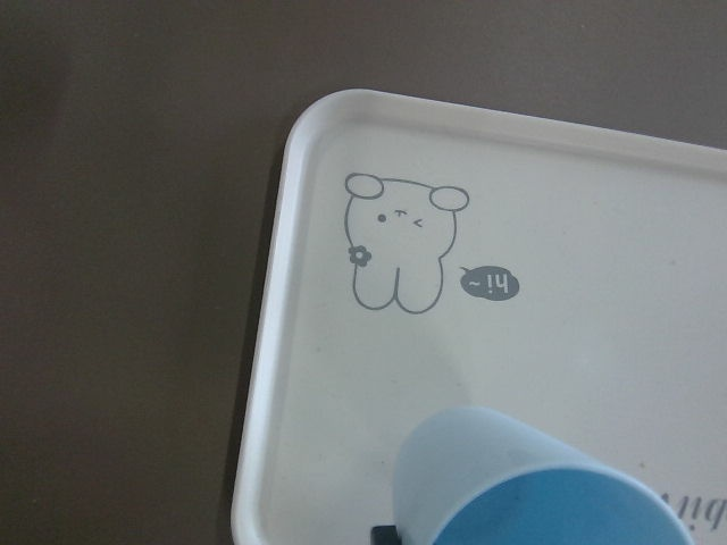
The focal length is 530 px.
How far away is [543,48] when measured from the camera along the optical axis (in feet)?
0.89

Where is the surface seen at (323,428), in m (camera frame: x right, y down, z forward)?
(-0.018, 0.068, 0.235)

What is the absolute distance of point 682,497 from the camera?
0.25 metres

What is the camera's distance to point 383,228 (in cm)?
24.9

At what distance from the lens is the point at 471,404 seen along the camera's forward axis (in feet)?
0.80

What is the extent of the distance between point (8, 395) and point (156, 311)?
0.07m

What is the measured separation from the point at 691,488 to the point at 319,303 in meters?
0.20

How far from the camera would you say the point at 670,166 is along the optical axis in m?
0.27

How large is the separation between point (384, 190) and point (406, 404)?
0.330 feet

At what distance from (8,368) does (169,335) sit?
2.67 inches

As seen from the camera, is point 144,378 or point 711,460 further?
point 711,460

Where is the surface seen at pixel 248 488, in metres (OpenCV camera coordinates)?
(-0.050, 0.092, 0.228)

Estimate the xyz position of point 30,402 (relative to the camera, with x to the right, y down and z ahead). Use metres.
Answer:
(-0.142, 0.054, 0.224)

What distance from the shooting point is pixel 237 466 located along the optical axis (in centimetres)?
22.9

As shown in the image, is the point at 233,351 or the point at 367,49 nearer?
the point at 233,351

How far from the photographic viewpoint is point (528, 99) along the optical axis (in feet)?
0.88

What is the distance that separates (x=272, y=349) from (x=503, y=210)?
12.8cm

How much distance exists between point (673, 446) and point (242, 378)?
205mm

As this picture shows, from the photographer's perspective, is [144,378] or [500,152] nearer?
[144,378]

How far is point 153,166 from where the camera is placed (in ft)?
0.79

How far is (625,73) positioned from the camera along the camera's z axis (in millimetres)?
274
